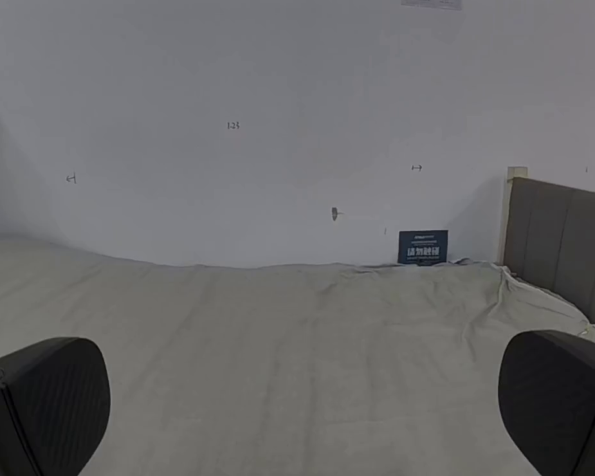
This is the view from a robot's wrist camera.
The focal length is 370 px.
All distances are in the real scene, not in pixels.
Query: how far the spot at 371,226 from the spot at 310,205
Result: Roughly 21.7 cm in a straight line.
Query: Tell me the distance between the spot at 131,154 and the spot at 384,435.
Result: ~113.6 cm
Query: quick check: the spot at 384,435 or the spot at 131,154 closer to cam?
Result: The spot at 384,435 is closer to the camera.
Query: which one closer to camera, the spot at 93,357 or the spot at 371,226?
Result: The spot at 93,357 is in front.
